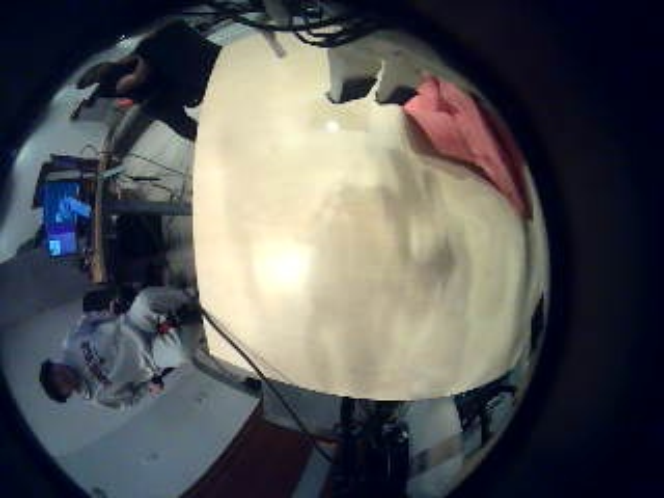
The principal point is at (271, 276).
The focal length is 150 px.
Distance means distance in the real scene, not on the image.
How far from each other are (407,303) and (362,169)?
0.142 metres

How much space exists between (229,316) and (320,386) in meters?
0.172

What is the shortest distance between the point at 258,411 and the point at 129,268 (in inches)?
77.51

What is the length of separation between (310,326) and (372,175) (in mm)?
175

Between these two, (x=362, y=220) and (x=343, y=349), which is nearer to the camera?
(x=362, y=220)

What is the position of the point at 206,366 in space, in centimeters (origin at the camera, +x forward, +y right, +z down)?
(157.4, -75.9, 105.7)

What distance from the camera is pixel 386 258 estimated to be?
0.127 metres

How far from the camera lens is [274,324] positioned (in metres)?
0.196

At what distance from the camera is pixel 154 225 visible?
147.1 cm

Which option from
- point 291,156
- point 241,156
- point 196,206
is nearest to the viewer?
point 291,156

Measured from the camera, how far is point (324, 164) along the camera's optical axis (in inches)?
5.12

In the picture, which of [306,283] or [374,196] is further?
[306,283]

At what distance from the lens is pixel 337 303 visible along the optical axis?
0.157 metres

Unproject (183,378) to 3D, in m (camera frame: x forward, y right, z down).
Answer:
(1.371, -0.971, 1.138)

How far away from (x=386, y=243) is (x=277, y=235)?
0.113 m

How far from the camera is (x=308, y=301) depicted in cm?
17.0

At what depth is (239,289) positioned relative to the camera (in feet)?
0.679

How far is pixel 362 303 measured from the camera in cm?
14.5

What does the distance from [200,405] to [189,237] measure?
159.2 centimetres

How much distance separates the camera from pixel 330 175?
0.131 m

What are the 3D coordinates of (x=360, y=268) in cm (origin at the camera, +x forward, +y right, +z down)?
(14.0, 8.7, -0.7)

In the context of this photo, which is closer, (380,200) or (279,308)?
(380,200)

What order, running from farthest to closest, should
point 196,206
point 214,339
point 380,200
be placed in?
1. point 214,339
2. point 196,206
3. point 380,200
